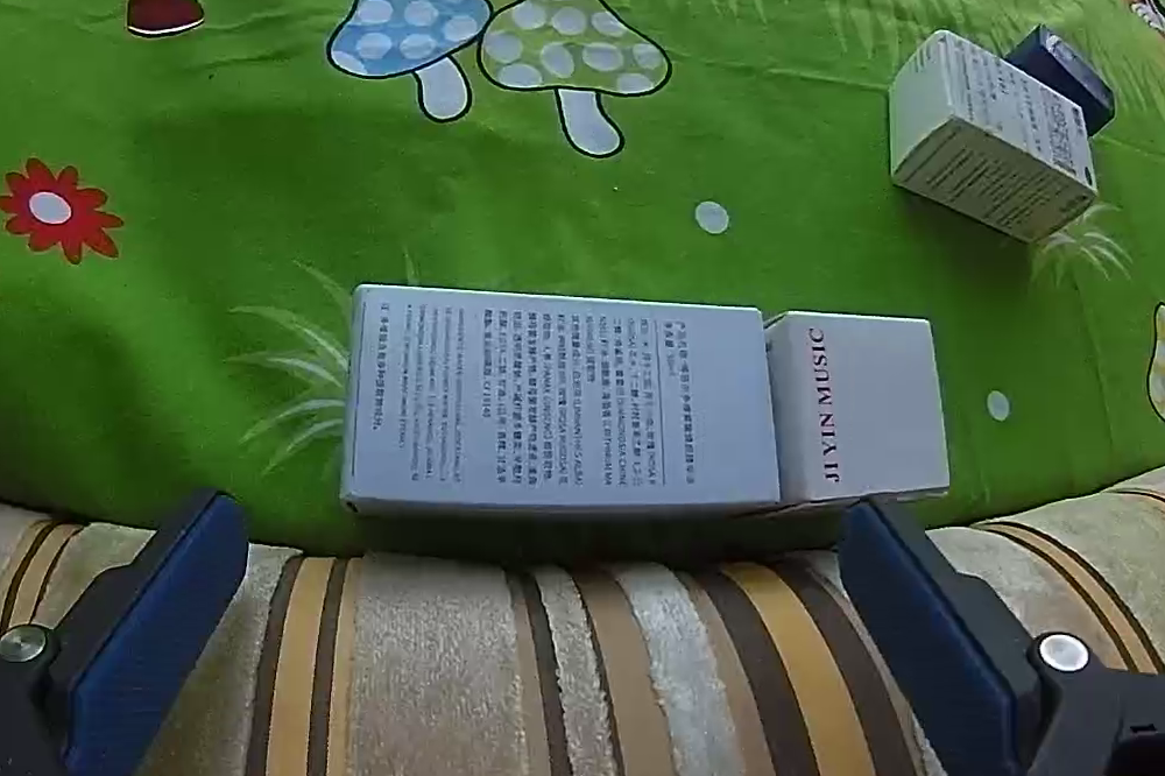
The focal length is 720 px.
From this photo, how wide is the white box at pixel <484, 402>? 1.6 inches.
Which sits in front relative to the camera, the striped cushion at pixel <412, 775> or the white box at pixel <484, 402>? The striped cushion.
